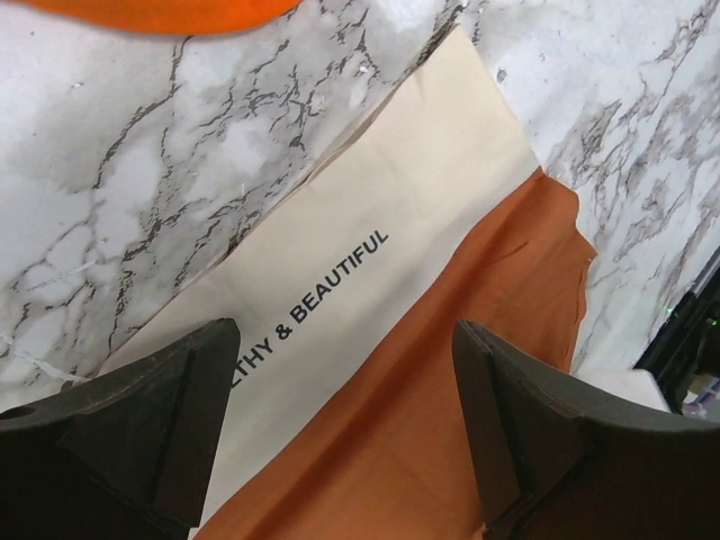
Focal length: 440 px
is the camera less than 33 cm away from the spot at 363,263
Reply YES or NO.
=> YES
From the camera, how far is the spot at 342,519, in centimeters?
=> It's about 20.4 cm away.
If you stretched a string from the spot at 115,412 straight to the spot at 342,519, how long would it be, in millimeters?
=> Around 159 mm, point to point.
